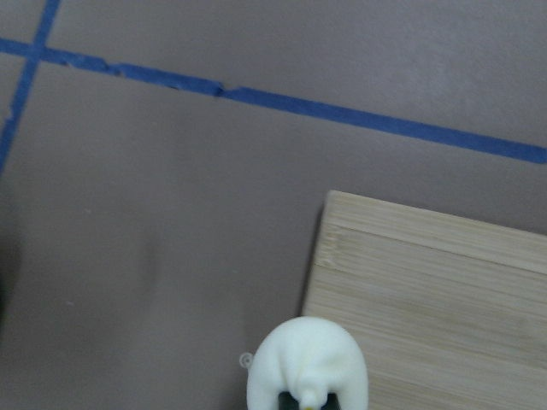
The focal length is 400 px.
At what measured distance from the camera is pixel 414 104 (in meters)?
0.24

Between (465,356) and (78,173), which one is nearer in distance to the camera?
(465,356)

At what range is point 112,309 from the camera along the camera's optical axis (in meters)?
0.23

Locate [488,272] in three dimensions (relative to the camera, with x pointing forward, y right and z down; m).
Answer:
(0.203, 0.110, 0.035)

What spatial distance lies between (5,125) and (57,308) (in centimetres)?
12.4

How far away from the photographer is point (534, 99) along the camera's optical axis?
0.23 meters

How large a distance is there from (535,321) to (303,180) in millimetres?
140

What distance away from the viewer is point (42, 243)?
0.24m

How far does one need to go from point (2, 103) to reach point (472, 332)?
313 millimetres

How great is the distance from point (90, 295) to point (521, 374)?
9.30 inches

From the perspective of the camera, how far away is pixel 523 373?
0.636ft

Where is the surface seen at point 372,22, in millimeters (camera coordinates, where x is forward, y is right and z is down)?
(249, 62, -114)

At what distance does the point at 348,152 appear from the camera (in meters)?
0.24

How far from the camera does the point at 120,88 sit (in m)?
0.25

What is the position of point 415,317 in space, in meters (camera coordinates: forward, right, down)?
(0.202, 0.072, 0.058)

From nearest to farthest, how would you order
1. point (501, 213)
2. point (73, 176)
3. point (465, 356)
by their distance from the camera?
point (465, 356)
point (501, 213)
point (73, 176)

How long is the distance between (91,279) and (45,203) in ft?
0.19

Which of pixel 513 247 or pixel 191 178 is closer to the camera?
pixel 513 247

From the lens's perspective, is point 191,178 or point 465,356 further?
point 191,178

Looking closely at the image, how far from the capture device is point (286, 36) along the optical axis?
252mm

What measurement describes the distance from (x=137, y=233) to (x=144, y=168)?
40 millimetres

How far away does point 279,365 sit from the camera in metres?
0.15

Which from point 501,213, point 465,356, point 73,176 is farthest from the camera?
point 73,176
